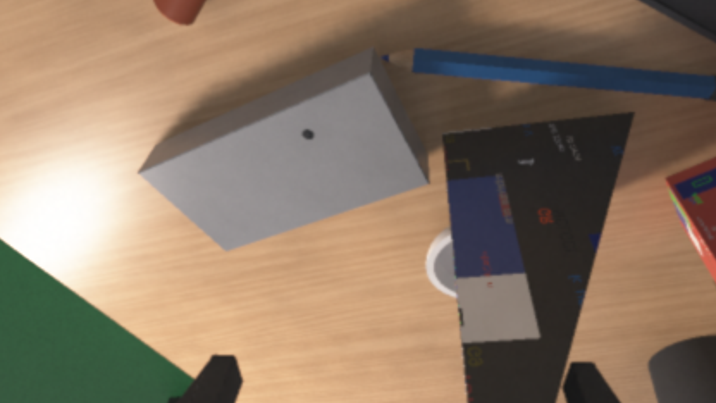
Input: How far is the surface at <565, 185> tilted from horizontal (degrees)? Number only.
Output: 90
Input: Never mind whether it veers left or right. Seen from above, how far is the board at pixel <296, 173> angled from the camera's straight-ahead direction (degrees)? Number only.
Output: 57
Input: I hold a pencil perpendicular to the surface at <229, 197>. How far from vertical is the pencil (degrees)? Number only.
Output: 0
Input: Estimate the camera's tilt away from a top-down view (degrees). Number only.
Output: 43
